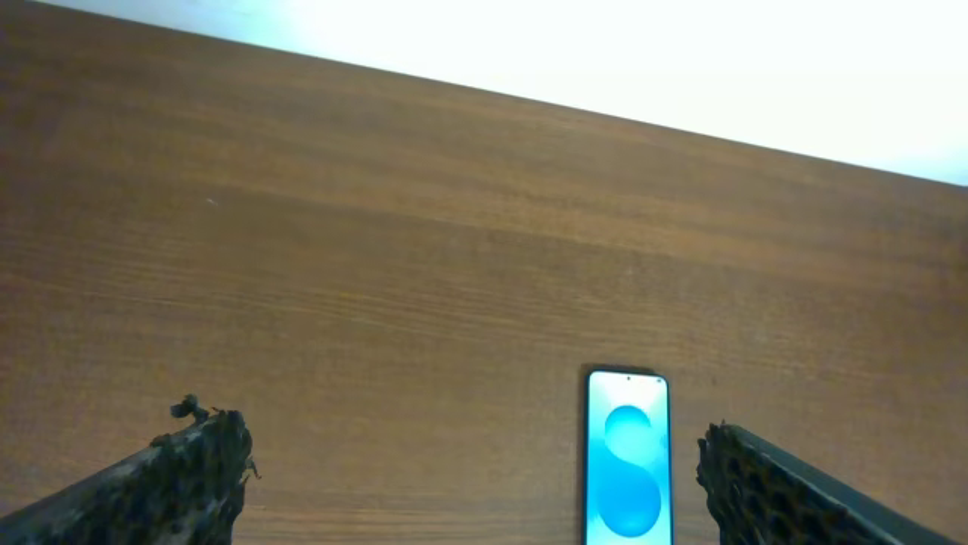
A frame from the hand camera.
How far is the phone from the end effector fingertips?
[a] 0.365 m
[b] 0.184 m
a
